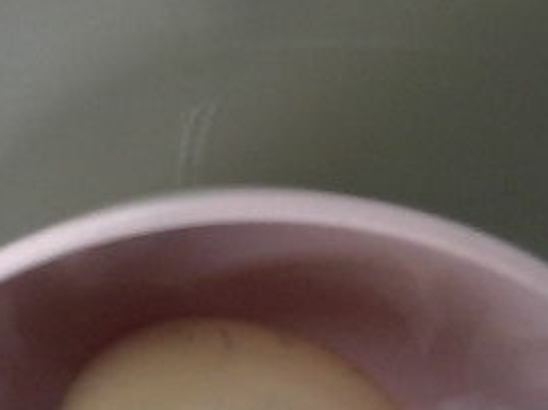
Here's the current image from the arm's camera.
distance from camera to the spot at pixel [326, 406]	0.136m
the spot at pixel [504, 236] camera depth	0.166m
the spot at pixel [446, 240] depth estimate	0.125m
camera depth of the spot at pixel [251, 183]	0.157m
